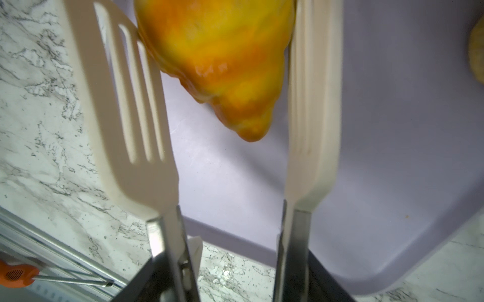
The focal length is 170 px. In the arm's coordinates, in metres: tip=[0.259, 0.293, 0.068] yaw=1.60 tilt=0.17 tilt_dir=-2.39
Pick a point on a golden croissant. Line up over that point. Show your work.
Golden croissant: at (222, 59)
Where the gripper would land: (239, 186)
Offset right in the image ≈ -0.004 m
Offset up in the image ≈ 0.086 m
Image right, in the arm's axes = (cos(yaw), sin(yaw)) = (cos(1.60), sin(1.60)) = (-0.029, 1.000)
Image up, in the arm's axes = (-sin(yaw), cos(yaw)) = (-1.000, -0.029)
Move = offset right · image right + offset up · image up = -0.004 · (-0.029, 1.000) + 0.086 · (-1.000, -0.029) = (-0.086, -0.006) m
New position = tip + move = (0.259, 0.293) + (-0.086, -0.006) = (0.173, 0.287) m
Distance to move = √((-0.086)² + (-0.006)²) = 0.086 m
Lined up before the move (within 0.02 m)? 0.086 ≥ 0.02, so no
